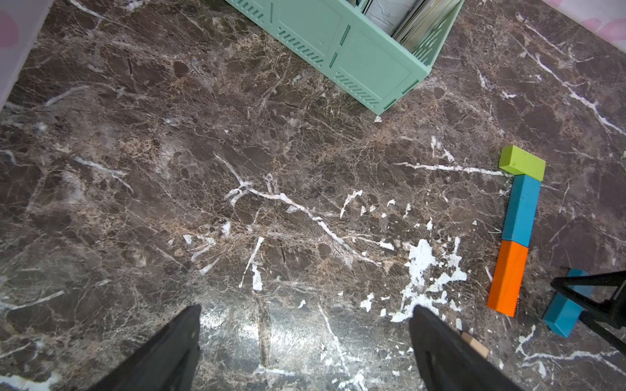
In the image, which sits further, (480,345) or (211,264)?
(480,345)

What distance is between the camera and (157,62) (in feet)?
0.784

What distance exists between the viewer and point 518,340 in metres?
0.301

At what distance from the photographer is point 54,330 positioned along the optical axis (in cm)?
20.5

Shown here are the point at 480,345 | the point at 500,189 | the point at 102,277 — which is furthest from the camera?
the point at 500,189

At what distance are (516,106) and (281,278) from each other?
0.414m

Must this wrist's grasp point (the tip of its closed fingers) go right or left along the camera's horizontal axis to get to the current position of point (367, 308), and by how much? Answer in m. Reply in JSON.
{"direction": "right", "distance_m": 0.074}

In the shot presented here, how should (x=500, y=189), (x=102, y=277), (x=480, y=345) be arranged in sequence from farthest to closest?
(x=500, y=189) → (x=480, y=345) → (x=102, y=277)

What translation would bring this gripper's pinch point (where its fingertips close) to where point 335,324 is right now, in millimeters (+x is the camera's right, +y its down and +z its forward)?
(35, 90, 160)

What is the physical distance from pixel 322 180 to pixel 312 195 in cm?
2.2

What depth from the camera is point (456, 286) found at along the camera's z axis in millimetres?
289

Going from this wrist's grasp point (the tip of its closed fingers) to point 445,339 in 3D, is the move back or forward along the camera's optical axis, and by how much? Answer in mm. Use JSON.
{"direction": "back", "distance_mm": 21}

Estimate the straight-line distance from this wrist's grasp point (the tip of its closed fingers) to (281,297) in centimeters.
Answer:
16.4

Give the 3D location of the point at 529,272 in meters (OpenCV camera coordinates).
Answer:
(0.320, 0.103, 0.313)

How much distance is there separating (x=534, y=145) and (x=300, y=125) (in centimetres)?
35.9

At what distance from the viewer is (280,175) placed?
25.5 cm

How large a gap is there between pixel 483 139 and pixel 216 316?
1.338ft

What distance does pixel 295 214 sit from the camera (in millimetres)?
255

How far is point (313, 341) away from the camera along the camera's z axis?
24.9 cm

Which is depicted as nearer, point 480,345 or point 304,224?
point 304,224

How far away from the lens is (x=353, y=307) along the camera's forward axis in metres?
0.261

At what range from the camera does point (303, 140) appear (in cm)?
26.3

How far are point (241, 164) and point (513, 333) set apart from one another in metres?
0.418

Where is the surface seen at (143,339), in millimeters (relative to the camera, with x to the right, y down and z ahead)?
(-162, 135, 218)

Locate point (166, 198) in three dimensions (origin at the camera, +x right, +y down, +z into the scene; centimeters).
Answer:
(-14.7, 0.3, 23.1)

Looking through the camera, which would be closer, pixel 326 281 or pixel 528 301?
pixel 326 281

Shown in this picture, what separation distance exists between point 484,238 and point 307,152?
0.269 meters
